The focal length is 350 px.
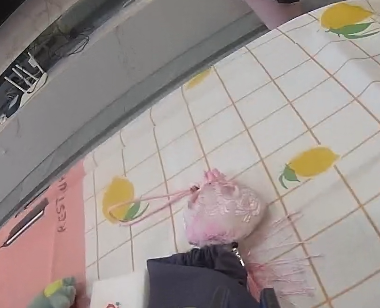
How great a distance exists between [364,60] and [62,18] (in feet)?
5.549

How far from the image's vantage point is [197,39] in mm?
1559

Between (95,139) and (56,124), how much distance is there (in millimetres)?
305

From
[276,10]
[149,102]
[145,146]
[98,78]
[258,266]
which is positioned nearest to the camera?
[258,266]

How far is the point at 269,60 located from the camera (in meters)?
0.389

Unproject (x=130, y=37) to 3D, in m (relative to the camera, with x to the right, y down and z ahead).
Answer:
(-0.274, -0.522, 1.508)

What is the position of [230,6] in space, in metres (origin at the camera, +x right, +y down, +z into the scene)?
(0.159, -0.668, 1.482)

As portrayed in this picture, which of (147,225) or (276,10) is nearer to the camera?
(147,225)

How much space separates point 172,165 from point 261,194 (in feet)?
0.392

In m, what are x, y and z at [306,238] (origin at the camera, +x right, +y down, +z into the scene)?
(0.078, 0.057, 0.226)

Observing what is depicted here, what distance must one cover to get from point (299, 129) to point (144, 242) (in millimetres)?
173

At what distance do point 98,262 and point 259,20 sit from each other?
4.293ft

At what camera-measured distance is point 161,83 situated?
1513 millimetres

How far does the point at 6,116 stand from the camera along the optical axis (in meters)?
1.732

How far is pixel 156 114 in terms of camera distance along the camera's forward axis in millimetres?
440

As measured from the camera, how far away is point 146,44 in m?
1.540

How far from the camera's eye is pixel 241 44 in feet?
4.416

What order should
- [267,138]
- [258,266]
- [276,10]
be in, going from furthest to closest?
[276,10], [267,138], [258,266]

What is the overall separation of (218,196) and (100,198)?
0.196 meters

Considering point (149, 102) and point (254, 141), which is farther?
point (149, 102)

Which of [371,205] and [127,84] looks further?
[127,84]

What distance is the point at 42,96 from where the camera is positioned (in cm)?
159.0

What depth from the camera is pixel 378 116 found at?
0.808 ft
